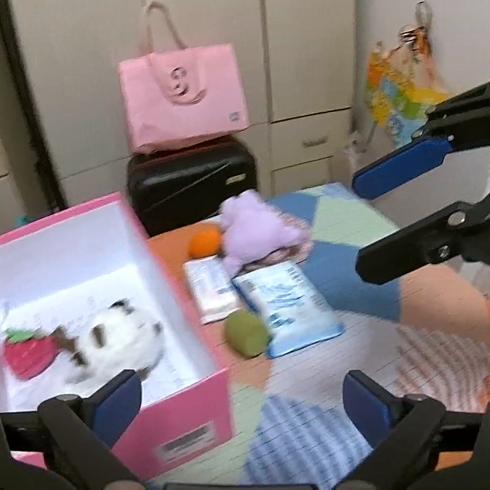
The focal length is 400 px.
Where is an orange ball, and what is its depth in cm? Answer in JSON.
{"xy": [205, 242], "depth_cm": 48.0}
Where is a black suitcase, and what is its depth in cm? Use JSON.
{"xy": [189, 186], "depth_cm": 100.7}
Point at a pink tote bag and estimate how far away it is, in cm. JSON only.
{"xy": [184, 101], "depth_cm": 95.1}
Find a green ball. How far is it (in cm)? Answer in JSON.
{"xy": [246, 332], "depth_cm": 38.0}
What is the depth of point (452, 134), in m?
0.171
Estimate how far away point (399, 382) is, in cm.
35.3
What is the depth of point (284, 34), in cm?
103.5
